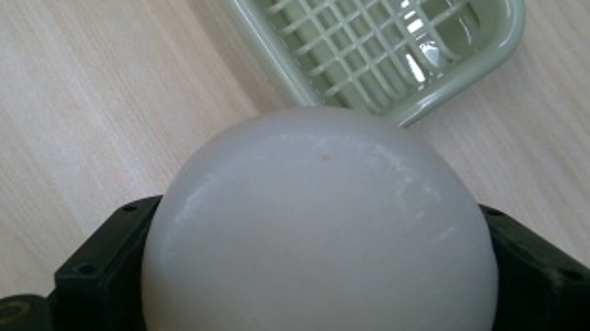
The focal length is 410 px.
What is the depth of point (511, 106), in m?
0.170
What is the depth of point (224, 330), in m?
0.071
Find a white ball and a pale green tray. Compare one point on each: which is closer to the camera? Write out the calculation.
White ball: pixel (318, 269), depth ≈ 6.8 cm
Pale green tray: pixel (377, 34), depth ≈ 15.6 cm
Depths: 6.8 < 15.6
Answer: white ball
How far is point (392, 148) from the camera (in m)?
0.071
